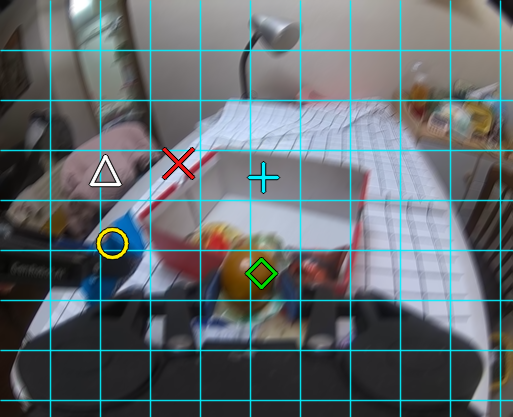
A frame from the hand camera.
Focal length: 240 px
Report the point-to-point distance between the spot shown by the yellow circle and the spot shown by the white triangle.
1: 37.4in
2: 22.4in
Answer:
1
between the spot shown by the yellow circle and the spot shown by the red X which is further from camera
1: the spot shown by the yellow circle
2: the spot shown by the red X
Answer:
2
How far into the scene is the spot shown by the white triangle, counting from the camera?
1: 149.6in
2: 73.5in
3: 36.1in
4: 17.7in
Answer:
3
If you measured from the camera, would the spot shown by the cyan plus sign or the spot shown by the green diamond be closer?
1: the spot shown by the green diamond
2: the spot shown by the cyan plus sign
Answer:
1
